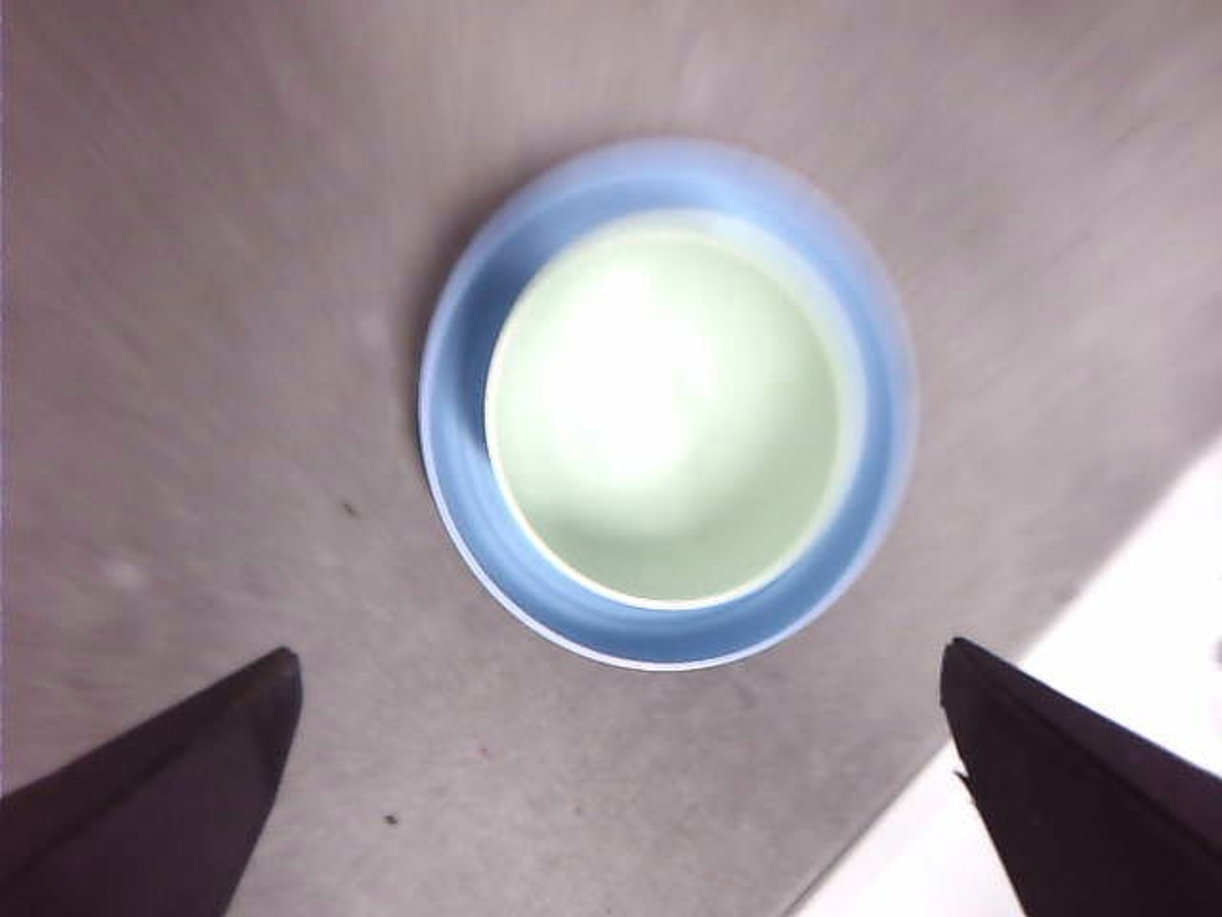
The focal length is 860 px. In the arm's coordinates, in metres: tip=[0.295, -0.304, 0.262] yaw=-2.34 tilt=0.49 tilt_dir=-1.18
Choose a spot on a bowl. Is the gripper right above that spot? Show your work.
Bowl: pixel (661, 407)
Spot straight below the gripper: (511, 584)
Gap right in the image ≈ 0.063 m
Gap up in the image ≈ 0.073 m
Image right, in the arm's axes = (cos(yaw), sin(yaw)) = (cos(-2.34), sin(-2.34)) = (-0.696, -0.718)
Image up, in the arm's axes = (-sin(yaw), cos(yaw)) = (0.718, -0.696)
Move = gap right × image right + gap up × image up = 0.063 × (-0.696, -0.718) + 0.073 × (0.718, -0.696) = (0.009, -0.096) m
Goal = tip + move = (0.295, -0.304) + (0.009, -0.096) = (0.304, -0.400) m
Distance to move = √(0.009² + (-0.096)²) = 0.096 m
Lined up (within 0.02 m)? 0.096 ≥ 0.02, so no
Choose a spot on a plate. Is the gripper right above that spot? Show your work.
Plate: pixel (459, 383)
Spot straight below the gripper: (511, 584)
Gap right in the image ≈ -0.021 m
Gap up in the image ≈ 0.078 m
Image right, in the arm's axes = (cos(yaw), sin(yaw)) = (cos(-2.34), sin(-2.34)) = (-0.696, -0.718)
Image up, in the arm's axes = (-sin(yaw), cos(yaw)) = (0.718, -0.696)
Move = gap right × image right + gap up × image up = -0.021 × (-0.696, -0.718) + 0.078 × (0.718, -0.696) = (0.071, -0.039) m
Goal = tip + move = (0.295, -0.304) + (0.071, -0.039) = (0.366, -0.343) m
Distance to move = √(0.071² + (-0.039)²) = 0.081 m
Lined up (within 0.02 m)? 0.081 ≥ 0.02, so no
